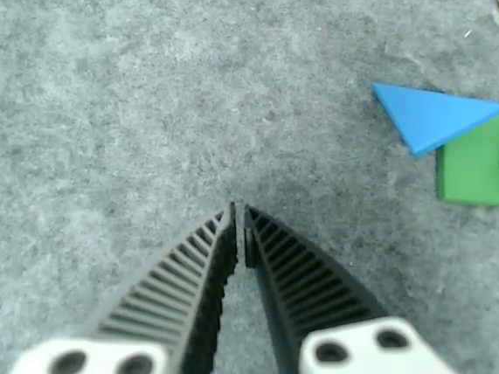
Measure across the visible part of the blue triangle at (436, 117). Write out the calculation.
Actual size ≈ 2.0 cm
Endpoints: (431, 150), (441, 92)
Size in the image = sqrt((441 - 431)^2 + (150 - 92)^2) = 59 px
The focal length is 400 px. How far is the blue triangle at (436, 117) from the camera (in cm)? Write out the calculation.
Depth = focal length * actual size / size in the image = 400 * 2.0 / 59 = 13.6 cm
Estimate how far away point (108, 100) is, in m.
0.151
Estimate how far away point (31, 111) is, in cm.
15.1
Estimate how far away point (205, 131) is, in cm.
14.8
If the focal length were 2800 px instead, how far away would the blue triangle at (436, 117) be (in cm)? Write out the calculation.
Depth = focal length * actual size / size in the image = 2800 * 2.0 / 59 = 94.9 cm
